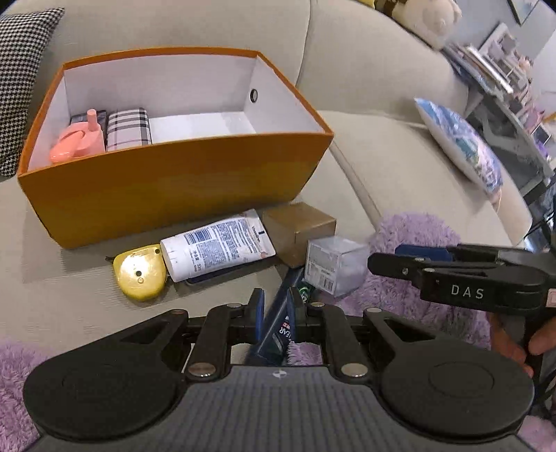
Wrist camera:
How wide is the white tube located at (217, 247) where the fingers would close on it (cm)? 4.5
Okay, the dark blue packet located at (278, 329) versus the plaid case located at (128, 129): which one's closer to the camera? dark blue packet
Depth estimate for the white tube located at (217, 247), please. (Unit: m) 0.241
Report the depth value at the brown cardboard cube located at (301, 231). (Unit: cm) 25.0
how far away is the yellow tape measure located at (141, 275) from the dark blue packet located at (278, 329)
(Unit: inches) 5.3
